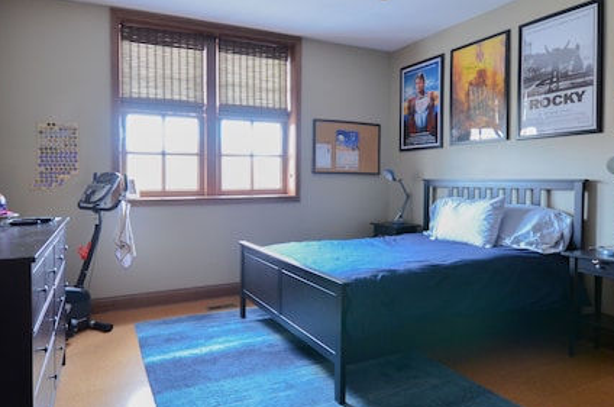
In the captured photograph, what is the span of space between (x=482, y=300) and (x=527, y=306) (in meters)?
0.41

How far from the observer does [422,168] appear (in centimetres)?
482

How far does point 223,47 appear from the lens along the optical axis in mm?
4473

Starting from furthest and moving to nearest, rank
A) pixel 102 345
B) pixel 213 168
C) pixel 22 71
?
pixel 213 168
pixel 22 71
pixel 102 345

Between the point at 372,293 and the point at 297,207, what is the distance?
2.57 meters

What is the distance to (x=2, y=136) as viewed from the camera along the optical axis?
3656 millimetres

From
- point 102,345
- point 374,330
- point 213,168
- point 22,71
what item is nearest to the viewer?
point 374,330

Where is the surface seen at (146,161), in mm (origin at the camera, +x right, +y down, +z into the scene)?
(-1531, -396, 4251)

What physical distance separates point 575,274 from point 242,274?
97.0 inches

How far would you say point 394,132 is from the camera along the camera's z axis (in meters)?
5.22

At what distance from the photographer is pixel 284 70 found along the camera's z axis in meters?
4.80

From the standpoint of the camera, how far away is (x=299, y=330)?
2.71m

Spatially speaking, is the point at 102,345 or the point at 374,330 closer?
the point at 374,330

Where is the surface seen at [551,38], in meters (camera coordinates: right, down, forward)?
(1.90, -1.28, 3.48)

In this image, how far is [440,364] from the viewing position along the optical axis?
2789 millimetres

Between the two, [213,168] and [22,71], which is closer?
[22,71]

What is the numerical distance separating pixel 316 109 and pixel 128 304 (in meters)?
2.77

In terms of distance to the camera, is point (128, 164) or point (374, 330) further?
point (128, 164)

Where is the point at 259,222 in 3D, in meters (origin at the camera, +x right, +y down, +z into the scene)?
(-0.50, 0.20, 4.65)

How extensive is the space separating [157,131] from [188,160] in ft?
1.31

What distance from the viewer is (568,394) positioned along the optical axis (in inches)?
93.3

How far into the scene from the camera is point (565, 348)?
3058mm

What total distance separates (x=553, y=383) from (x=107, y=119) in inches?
157
